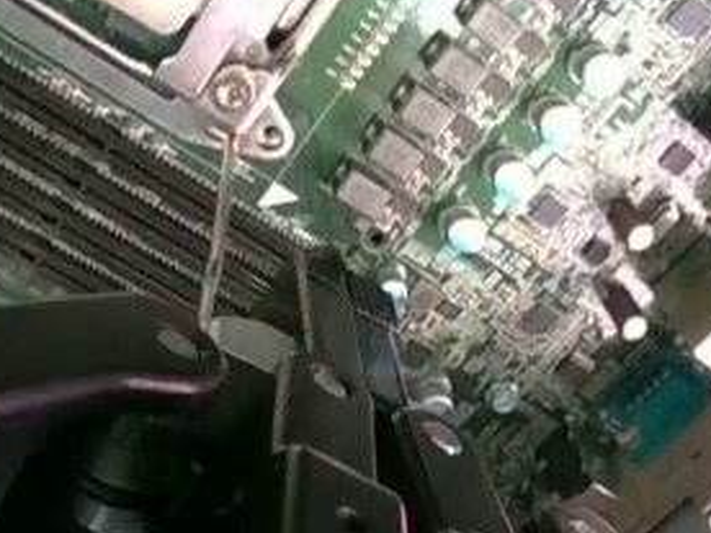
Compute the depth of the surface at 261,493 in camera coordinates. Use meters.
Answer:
0.098 m
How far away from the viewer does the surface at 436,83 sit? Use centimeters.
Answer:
20.9 cm
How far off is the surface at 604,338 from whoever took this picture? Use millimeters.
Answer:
242 mm
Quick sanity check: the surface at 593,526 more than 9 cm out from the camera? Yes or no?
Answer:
Yes
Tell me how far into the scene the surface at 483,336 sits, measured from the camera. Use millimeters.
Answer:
239 mm
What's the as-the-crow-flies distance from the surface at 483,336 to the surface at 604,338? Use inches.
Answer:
1.1 in
